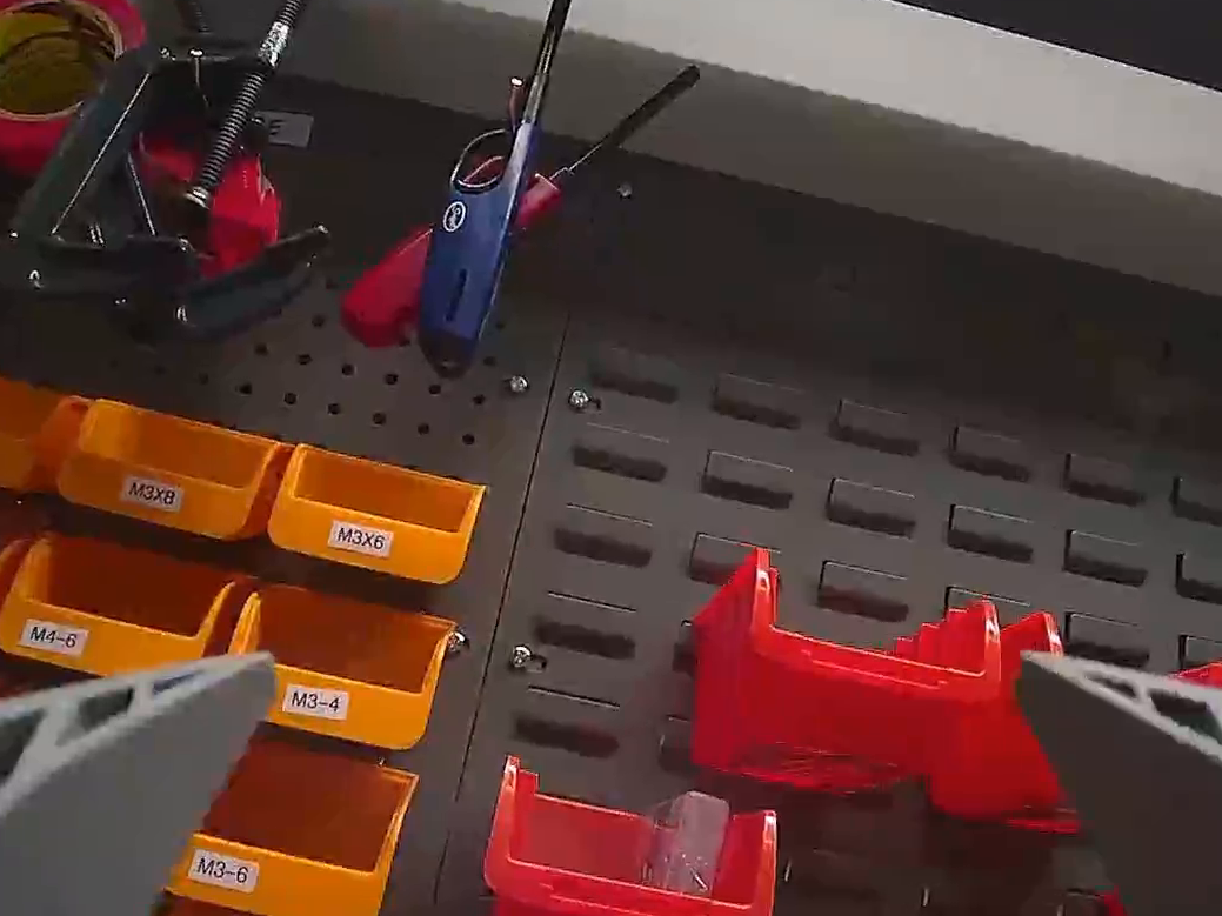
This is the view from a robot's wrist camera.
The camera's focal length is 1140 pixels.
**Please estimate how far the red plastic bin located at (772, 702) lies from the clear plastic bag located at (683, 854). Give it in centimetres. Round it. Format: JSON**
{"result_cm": 7}

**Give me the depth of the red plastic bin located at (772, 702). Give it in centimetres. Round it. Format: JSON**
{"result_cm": 45}

